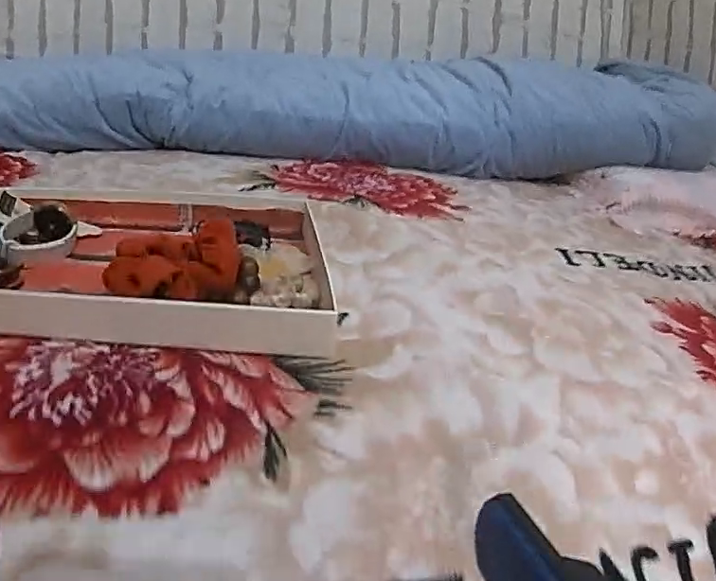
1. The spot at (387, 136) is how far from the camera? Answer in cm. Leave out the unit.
89.0
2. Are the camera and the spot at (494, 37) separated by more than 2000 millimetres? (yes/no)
No
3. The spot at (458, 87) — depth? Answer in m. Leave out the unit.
0.947
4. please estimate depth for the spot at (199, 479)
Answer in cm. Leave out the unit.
26.2
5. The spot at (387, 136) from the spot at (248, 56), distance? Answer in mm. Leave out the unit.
304
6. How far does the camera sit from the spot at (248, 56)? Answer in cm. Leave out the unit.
96.9
